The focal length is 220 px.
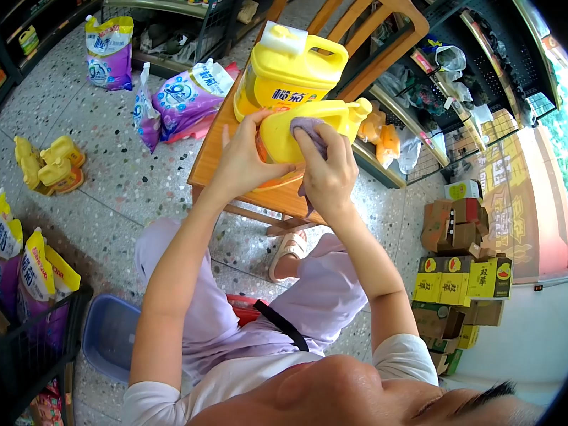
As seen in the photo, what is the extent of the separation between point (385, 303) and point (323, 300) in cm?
21.3

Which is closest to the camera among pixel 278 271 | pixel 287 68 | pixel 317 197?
pixel 317 197

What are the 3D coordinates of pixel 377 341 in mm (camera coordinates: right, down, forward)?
(150, 200, 277)

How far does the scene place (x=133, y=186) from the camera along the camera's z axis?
2.346 ft

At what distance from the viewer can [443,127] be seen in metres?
0.929

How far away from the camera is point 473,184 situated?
4.751ft

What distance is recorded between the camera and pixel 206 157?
448 millimetres

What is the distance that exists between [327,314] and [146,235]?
1.461ft

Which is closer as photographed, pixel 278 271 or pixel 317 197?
pixel 317 197

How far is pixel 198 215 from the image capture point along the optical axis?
0.933 ft

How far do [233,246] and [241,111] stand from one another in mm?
560

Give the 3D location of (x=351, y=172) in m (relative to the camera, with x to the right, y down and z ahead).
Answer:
(0.085, -0.050, 0.261)

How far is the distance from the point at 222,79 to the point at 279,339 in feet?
2.926

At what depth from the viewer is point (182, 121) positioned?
698 mm

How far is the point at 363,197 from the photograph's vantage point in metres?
1.166

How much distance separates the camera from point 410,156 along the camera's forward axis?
3.661ft

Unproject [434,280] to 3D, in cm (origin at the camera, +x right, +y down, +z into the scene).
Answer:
(105.3, 46.0, 120.4)

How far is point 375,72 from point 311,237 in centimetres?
72.9

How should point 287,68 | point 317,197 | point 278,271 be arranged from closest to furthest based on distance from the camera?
point 317,197 → point 287,68 → point 278,271

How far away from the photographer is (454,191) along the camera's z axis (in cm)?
163.6

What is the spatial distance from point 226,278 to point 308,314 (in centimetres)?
42.7
